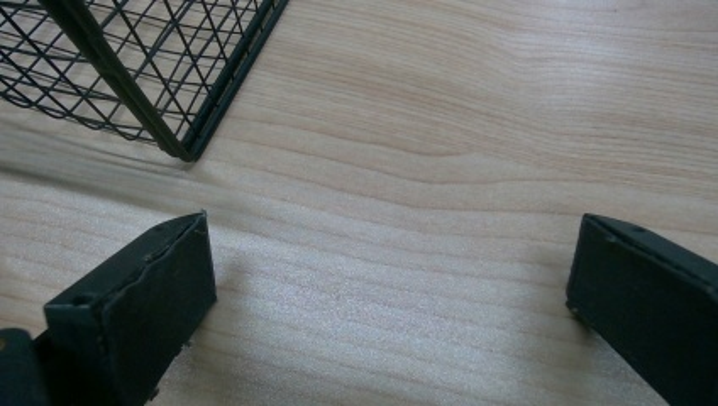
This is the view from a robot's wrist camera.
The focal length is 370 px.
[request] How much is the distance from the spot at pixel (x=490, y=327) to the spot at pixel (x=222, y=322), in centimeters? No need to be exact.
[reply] Best guess: 7 centimeters.
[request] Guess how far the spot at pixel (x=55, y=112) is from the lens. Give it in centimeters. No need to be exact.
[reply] Depth: 12 centimeters.
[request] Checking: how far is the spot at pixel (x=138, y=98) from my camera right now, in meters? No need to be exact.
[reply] Close to 0.09 meters.
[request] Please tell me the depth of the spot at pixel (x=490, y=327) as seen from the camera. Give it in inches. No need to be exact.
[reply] I'd say 4 inches.
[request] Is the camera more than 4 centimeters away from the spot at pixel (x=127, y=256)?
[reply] yes
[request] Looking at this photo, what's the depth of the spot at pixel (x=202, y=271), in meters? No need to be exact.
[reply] The depth is 0.08 meters.
